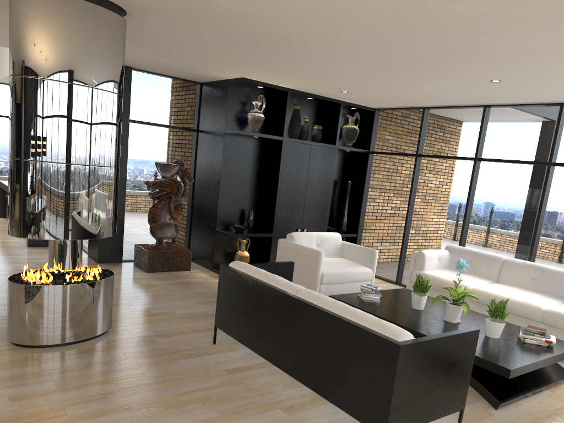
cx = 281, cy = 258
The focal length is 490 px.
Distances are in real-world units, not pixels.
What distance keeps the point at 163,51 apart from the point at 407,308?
12.6 ft

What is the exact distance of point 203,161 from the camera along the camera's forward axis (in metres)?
7.35

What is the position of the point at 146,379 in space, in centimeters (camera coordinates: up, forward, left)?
(-90, 359, 100)

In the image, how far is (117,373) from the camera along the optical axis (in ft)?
11.9

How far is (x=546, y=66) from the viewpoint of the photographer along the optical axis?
13.7 ft

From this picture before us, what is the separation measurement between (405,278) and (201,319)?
3.82 meters

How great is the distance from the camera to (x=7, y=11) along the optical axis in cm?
440

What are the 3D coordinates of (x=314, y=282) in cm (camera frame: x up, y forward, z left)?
(-28, 562, -37)

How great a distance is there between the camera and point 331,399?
3.18m

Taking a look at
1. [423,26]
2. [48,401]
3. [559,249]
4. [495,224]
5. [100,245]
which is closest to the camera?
[48,401]

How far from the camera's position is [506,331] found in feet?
15.2

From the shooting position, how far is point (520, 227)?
244 inches

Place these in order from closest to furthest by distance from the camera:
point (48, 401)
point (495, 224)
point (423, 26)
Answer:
point (48, 401) → point (423, 26) → point (495, 224)

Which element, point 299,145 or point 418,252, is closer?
point 418,252

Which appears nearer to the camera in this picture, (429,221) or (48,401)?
(48,401)

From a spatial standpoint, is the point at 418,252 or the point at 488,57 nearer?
the point at 488,57

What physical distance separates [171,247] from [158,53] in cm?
270

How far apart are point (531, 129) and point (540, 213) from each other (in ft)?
3.53

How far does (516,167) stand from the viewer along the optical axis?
6.22 metres

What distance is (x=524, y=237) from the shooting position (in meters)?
6.16

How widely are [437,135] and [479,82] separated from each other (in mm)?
2003

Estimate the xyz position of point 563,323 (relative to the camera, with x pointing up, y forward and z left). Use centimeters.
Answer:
(-66, 489, -283)

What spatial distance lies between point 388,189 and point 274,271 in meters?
3.95
